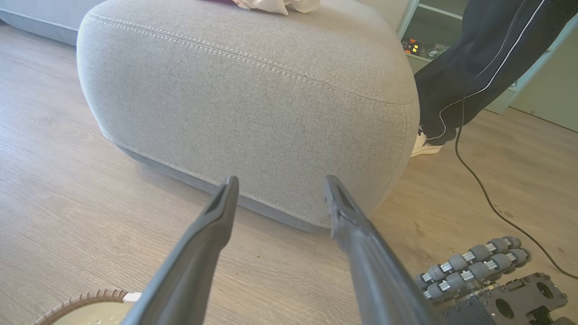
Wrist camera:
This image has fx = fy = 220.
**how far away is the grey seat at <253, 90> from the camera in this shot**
Depth: 28.0cm.

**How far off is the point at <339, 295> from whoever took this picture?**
It's roughly 40.6cm from the lens.

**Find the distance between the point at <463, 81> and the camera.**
Roughly 62.7cm.

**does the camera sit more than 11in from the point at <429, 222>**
yes

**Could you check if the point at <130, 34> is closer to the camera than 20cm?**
no

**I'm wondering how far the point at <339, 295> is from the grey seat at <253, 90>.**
Around 39.0cm, point to point.

